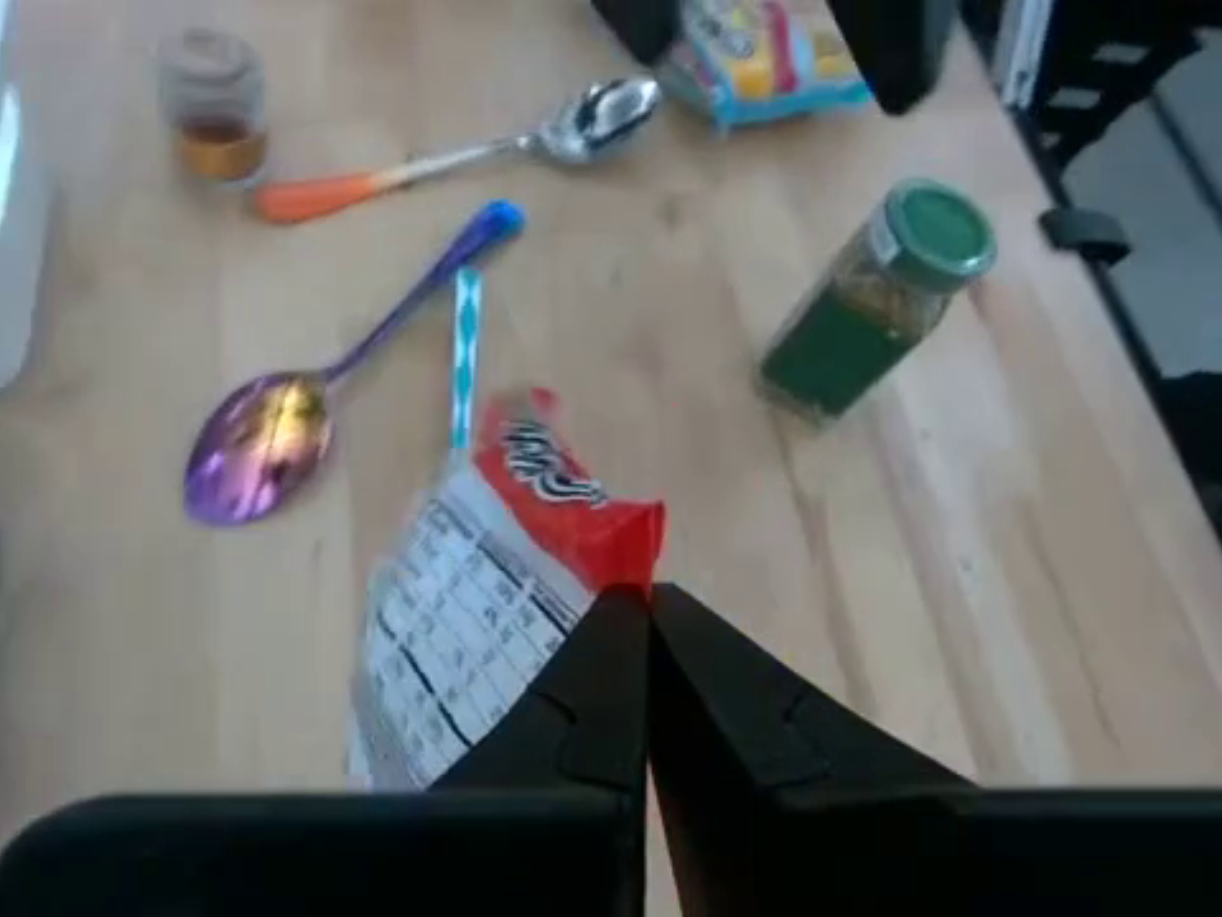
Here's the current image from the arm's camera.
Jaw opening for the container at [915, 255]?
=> 0.044 m or so.
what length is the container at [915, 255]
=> I'd guess 0.108 m.
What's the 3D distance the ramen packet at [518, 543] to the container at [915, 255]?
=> ~0.220 m
